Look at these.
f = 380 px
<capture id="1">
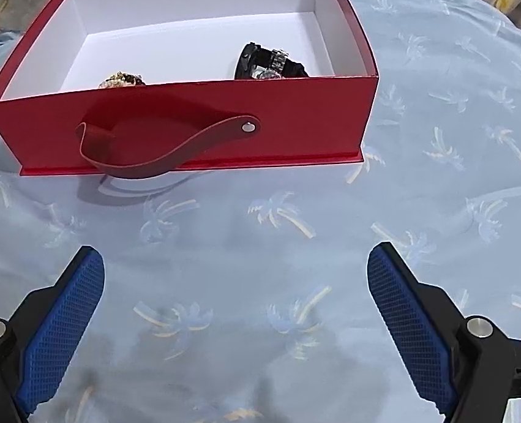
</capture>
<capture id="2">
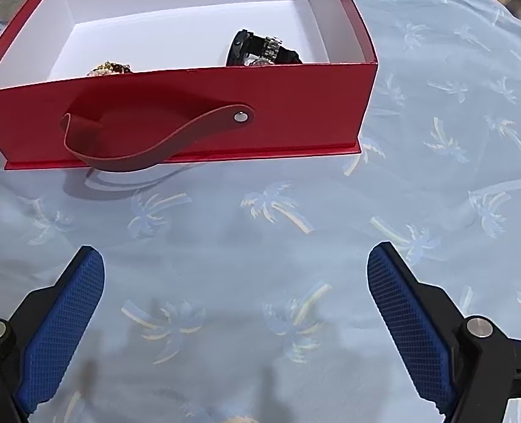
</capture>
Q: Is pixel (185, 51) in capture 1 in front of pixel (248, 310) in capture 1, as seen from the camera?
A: no
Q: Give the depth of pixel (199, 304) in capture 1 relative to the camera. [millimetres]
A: 244 mm
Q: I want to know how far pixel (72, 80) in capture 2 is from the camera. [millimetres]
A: 227 mm
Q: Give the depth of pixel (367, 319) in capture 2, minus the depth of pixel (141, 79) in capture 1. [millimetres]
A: -156 mm
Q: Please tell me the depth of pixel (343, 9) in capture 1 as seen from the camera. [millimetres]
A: 321 mm
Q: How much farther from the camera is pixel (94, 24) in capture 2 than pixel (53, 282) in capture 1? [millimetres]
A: 169 mm
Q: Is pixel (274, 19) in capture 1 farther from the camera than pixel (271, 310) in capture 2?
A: yes
